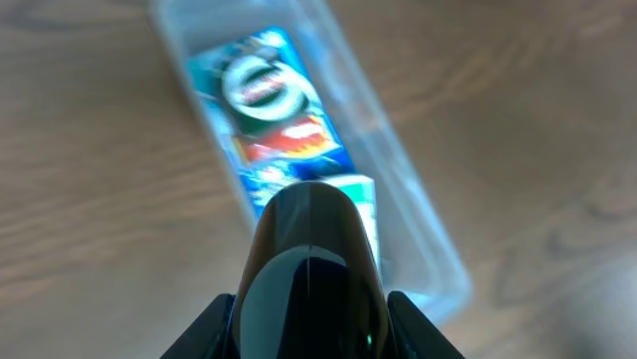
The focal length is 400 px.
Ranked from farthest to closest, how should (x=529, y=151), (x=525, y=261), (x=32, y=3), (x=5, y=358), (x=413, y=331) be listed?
(x=529, y=151), (x=525, y=261), (x=32, y=3), (x=5, y=358), (x=413, y=331)

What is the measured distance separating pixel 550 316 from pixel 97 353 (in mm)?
446

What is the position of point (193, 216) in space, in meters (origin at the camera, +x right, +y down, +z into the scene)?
(-0.116, 0.035, 0.364)

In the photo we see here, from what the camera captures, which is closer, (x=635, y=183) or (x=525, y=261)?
(x=525, y=261)

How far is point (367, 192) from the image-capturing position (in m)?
0.349

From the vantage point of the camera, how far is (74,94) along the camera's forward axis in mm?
360

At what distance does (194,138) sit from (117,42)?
12.4 cm

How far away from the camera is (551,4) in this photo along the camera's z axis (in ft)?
1.774

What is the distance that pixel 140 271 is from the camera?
0.343m

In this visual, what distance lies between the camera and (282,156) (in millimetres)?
350

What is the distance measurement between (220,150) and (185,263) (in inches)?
4.34

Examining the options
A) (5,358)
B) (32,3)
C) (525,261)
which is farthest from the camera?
(525,261)

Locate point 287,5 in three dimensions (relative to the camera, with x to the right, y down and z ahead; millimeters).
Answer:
(-33, -185, 419)

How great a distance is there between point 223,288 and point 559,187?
39.6 cm

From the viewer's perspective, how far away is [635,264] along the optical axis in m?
0.481

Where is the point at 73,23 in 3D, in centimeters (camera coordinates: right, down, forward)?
(-24.0, -15.2, 37.3)

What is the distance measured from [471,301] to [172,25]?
1.366ft

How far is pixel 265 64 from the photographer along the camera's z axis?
0.316 metres

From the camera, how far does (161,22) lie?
395 mm

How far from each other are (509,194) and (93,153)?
43.5 centimetres

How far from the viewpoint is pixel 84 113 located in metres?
0.358

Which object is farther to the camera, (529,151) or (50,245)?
(529,151)

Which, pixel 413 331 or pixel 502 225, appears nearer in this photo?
pixel 413 331
